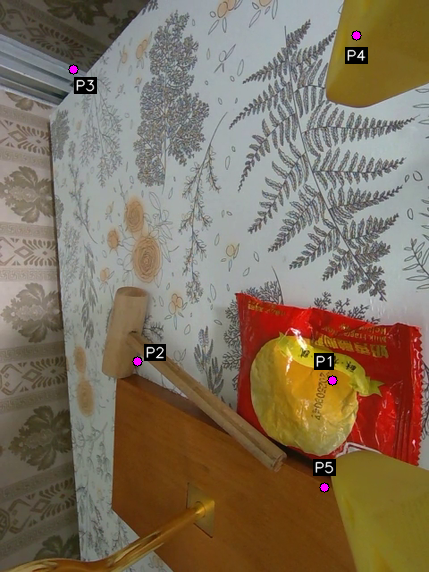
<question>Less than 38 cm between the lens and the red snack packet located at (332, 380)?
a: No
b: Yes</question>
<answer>b</answer>
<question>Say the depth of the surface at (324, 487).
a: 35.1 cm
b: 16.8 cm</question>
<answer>b</answer>
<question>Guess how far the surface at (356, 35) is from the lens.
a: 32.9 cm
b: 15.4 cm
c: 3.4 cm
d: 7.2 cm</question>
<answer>d</answer>
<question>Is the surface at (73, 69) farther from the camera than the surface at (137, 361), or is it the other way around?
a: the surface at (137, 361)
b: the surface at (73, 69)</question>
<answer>b</answer>
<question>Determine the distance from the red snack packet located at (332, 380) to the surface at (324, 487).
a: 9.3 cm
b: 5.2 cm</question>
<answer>b</answer>
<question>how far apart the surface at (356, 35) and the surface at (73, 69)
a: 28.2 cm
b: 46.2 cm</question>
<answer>b</answer>
